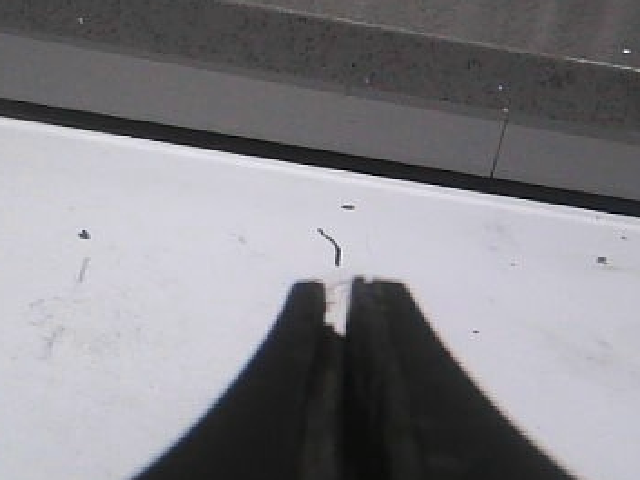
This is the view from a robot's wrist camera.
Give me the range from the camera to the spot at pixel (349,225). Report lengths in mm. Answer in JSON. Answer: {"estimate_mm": 495}
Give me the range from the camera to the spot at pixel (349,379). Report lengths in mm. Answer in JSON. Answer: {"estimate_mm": 110}
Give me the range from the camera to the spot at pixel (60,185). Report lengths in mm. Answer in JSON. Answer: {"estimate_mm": 486}
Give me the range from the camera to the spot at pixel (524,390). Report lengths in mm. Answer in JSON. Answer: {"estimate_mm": 400}
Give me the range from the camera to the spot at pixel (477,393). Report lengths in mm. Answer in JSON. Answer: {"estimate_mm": 92}
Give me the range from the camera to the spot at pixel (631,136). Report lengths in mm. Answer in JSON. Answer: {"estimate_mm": 530}
